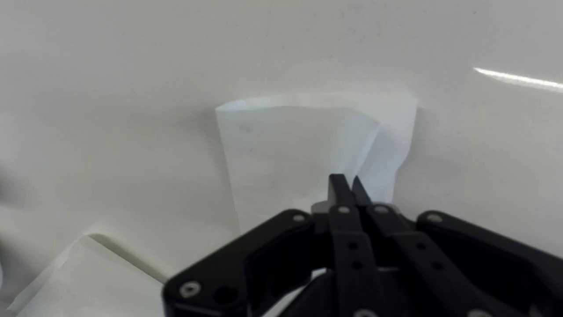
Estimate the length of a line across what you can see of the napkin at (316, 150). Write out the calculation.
Actual size ≈ 12.5 cm
Endpoints: (227, 169), (413, 130)
Size in pixels = √((413 - 227)² + (169 - 130)²) = 190 px
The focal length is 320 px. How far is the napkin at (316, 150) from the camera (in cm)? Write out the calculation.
Depth = focal length · actual size / size in pixels = 320 · 12.5 / 190 = 21.1 cm
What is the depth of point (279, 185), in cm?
22.9
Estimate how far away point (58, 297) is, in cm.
31.8
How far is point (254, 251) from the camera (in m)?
0.101
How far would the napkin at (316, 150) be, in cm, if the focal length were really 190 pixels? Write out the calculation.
Depth = focal length · actual size / size in pixels = 190 · 12.5 / 190 = 12.5 cm
